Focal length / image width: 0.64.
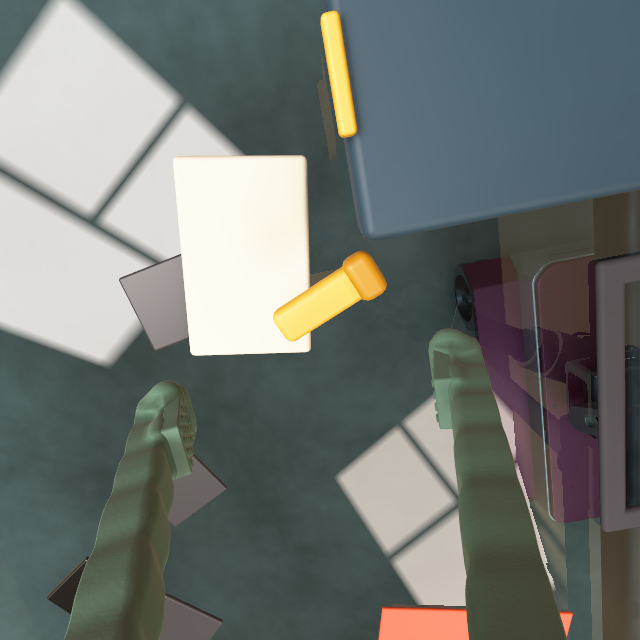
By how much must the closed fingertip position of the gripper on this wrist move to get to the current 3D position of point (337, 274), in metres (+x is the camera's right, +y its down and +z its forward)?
(0.014, -0.052, 0.069)

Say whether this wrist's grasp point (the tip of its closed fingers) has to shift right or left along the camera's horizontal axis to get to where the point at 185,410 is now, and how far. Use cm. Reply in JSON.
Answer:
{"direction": "left", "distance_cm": 4.6}

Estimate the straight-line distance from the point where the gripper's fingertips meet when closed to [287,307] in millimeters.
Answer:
81

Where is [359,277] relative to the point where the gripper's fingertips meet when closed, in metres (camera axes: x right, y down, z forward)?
(0.026, -0.049, 0.064)

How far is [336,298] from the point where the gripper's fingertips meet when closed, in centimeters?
8.1

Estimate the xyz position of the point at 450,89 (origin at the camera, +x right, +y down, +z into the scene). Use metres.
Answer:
(0.071, -0.126, 0.227)

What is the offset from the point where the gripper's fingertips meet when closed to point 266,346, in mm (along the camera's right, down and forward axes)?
(-36, -6, 138)

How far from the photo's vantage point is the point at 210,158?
277 millimetres

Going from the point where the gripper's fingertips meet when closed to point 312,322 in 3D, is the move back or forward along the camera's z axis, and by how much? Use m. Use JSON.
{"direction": "forward", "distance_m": 0.074}

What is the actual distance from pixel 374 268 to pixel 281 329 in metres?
0.065

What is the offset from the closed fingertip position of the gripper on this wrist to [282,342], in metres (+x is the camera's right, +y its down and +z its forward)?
(-0.024, -0.009, 0.138)

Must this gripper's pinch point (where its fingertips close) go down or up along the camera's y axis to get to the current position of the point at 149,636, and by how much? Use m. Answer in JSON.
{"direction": "down", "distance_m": 0.031}

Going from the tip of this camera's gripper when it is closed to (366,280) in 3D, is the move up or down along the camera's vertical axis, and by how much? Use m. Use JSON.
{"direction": "up", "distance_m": 0.048}

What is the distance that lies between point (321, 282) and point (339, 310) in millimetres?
19

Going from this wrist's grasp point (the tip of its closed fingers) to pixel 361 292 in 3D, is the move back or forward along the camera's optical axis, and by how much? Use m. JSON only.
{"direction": "forward", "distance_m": 0.067}

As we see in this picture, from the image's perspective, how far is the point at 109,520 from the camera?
9.5 cm

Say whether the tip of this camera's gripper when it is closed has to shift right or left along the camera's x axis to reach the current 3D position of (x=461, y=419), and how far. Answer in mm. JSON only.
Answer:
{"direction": "right", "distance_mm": 41}

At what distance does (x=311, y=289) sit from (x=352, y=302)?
0.082 feet

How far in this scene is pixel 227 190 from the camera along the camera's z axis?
28.2cm

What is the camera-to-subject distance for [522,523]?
0.072 metres
